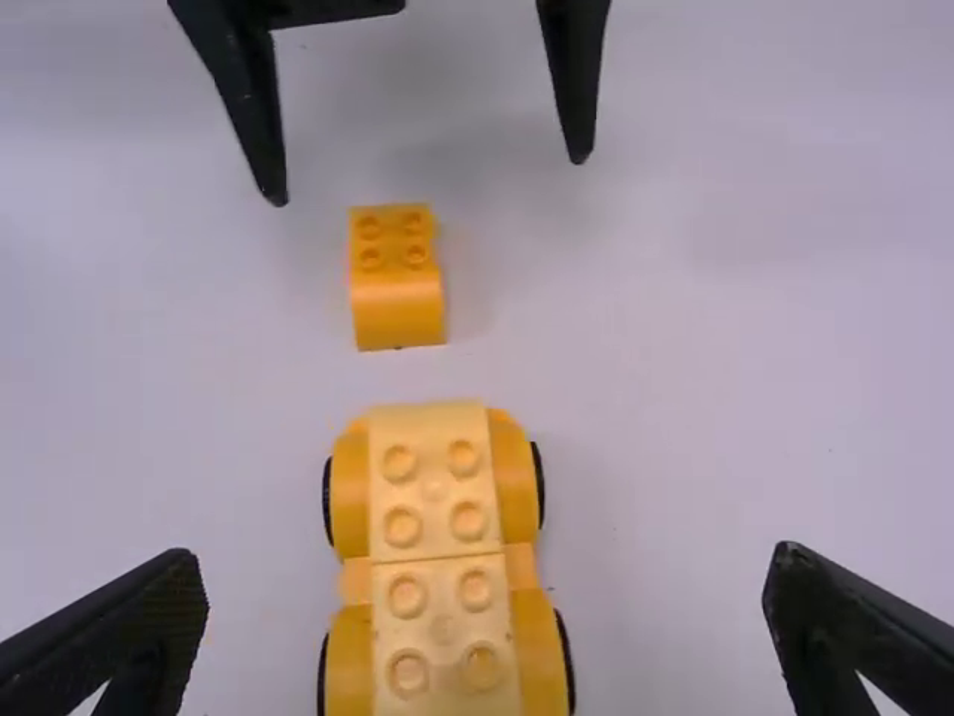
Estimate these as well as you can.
In the real world, how long is the block? Approximately 5.5 centimeters.
How wide is the block where the fingers would close on it? About 3.2 centimeters.
what is distance of the car to the camera Roughly 13.6 centimeters.
i need the depth for the block That's 20.2 centimeters.
How far do you reckon the block @ [398, 285] is from the car @ [440, 567]? I'd say 10.1 centimeters.
